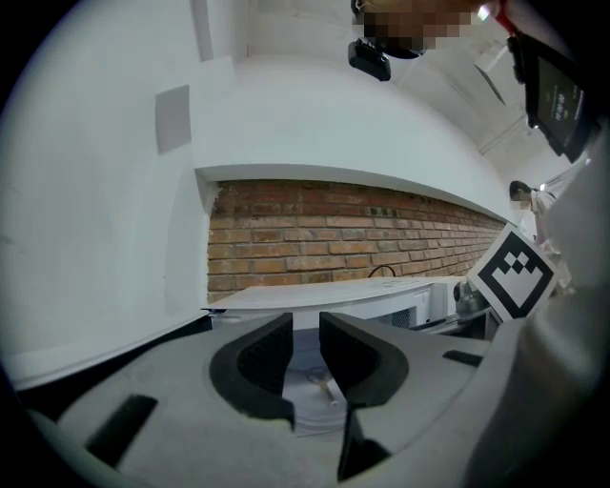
Prompt: Find the depth of the point at (290, 373).
1. 15.5 centimetres 2. 26.3 centimetres
Response: 2.

Prompt: Find the depth of the point at (337, 138).
1. 104.8 centimetres 2. 51.9 centimetres 3. 25.7 centimetres 4. 211.7 centimetres
Response: 2.

Prompt: Find the depth of the point at (354, 273).
1. 57.2 centimetres 2. 29.6 centimetres
Response: 1.

Prompt: Find the depth of the point at (356, 306).
1. 8.0 centimetres 2. 16.9 centimetres 3. 3.7 centimetres
Response: 2.

Prompt: Find the depth of the point at (247, 160).
1. 43.8 centimetres 2. 28.3 centimetres
Response: 1.

